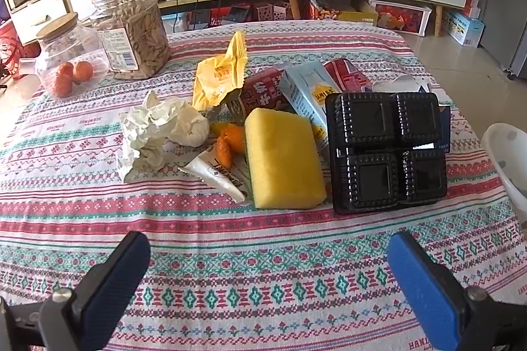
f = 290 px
The yellow sponge is approximately 0.063 metres in width.
Checking the yellow sponge against the yellow wrapper at column 220, row 75, the farther from the camera turns out to be the yellow wrapper.
A straight line from the yellow wrapper at column 220, row 75 to the yellow sponge at column 284, row 162 would be 0.126 metres long.
